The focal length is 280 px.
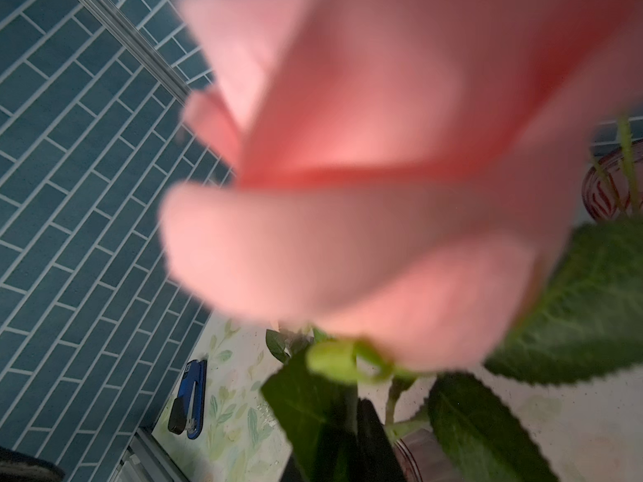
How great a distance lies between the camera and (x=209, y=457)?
1.820 feet

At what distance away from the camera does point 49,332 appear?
586mm

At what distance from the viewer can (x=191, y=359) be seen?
2.413 feet

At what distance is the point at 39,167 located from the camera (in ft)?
1.875

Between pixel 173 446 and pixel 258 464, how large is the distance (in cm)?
26.1

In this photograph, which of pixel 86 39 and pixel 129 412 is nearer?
pixel 86 39

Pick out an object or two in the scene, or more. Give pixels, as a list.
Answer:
- pink rose [362, 188]

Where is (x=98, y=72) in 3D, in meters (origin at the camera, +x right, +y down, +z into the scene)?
(-0.469, -0.331, 0.636)

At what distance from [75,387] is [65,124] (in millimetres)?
514

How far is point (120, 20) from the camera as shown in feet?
2.105

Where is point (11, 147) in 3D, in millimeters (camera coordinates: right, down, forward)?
(-556, -157, 545)

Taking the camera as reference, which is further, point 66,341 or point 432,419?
point 66,341

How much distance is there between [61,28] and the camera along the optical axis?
1.942ft

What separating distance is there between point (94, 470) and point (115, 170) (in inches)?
25.27

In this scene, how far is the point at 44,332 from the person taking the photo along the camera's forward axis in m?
0.581

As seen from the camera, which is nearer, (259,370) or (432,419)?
(432,419)

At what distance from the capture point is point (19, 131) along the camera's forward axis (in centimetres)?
55.1

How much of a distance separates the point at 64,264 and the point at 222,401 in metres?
0.419
